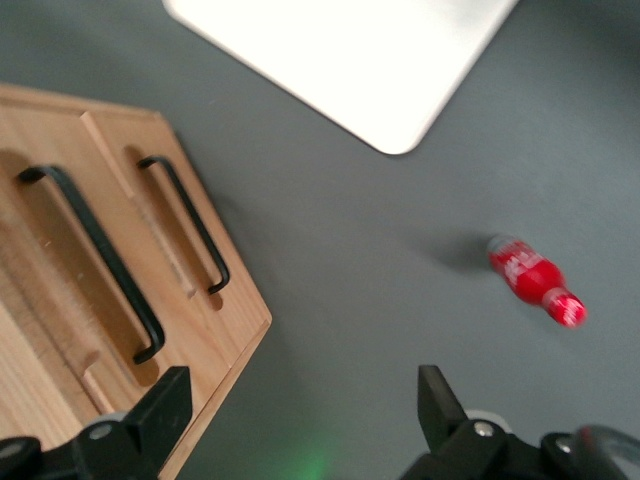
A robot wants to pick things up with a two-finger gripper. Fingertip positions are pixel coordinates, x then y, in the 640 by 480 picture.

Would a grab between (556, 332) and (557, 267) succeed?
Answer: Yes

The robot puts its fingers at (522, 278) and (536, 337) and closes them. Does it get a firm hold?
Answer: No

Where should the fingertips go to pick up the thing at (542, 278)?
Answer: [[529, 325], [576, 268]]

